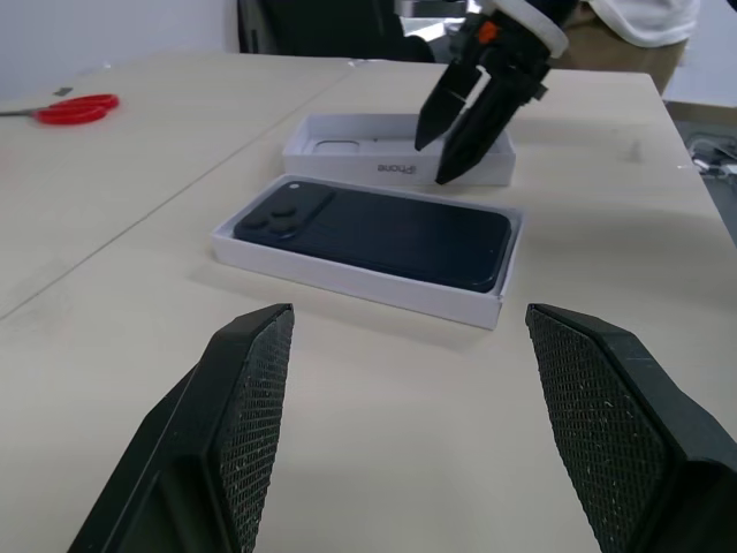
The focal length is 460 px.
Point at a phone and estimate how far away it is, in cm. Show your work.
Pixel: (295, 216)
Endpoints: (251, 210), (503, 255)
Apparent span = sqrt((503 - 251)**2 + (255 - 210)**2) = 256 px
Actual span ~ 15.5 cm
Distance = focal length * actual span / apparent span = 460 * 15.5 / 256 = 27.9 cm
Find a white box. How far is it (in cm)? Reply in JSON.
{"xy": [472, 308], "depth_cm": 22.6}
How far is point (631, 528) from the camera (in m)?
0.06
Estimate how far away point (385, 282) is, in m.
0.24
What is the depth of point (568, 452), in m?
0.08
